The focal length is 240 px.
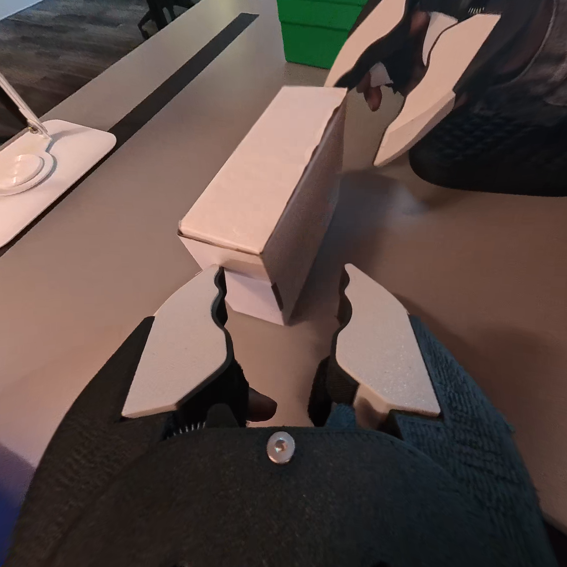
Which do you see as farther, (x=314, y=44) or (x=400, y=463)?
(x=314, y=44)

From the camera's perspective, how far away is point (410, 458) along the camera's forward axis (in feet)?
0.156

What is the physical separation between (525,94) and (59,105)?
65.0 cm

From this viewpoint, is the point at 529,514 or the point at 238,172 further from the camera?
the point at 238,172

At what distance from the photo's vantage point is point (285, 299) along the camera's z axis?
0.570 ft

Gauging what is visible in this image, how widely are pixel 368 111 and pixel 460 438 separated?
15.93 inches

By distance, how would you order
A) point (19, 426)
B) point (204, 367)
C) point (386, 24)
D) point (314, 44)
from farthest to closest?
point (314, 44), point (19, 426), point (386, 24), point (204, 367)

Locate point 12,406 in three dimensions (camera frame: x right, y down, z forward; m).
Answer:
(-0.226, 0.102, 0.198)

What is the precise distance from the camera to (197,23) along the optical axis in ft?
1.698

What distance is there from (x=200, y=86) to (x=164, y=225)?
0.296m

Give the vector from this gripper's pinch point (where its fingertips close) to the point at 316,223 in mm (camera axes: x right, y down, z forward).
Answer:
(28, -39, 52)

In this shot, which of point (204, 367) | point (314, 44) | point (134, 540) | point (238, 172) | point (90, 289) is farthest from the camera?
point (314, 44)

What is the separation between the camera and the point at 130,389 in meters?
0.065

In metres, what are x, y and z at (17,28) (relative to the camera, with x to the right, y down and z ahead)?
(-2.881, -2.756, 2.574)

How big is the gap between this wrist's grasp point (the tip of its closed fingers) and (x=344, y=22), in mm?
411

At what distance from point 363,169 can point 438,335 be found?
0.205 meters

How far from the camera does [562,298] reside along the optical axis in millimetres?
203

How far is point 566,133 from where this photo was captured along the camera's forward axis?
25.9cm

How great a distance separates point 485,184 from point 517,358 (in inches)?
7.06

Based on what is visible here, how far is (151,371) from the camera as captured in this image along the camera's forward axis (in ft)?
0.228

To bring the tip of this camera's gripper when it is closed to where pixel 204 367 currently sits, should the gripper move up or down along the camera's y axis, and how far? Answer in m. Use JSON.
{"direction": "down", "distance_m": 0.035}

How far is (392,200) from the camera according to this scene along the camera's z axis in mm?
264

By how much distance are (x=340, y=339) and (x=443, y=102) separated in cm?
16.9

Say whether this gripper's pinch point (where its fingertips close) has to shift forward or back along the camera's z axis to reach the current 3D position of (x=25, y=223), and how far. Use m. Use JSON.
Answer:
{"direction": "forward", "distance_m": 0.142}

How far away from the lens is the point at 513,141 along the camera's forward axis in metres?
0.260

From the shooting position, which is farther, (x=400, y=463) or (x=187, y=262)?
(x=187, y=262)

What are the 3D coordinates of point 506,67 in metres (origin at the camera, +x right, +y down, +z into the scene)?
(0.178, -0.173, 0.190)
